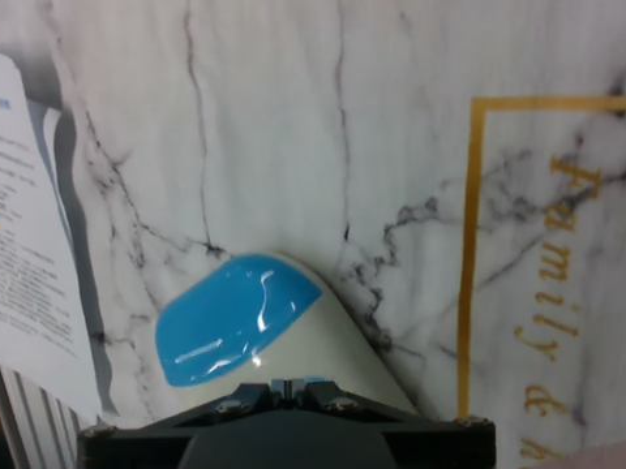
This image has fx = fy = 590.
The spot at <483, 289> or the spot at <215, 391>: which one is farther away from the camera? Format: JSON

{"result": "spot at <215, 391>"}

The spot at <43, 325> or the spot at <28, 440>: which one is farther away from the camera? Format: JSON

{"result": "spot at <28, 440>"}

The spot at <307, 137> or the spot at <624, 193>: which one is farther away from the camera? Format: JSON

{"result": "spot at <307, 137>"}

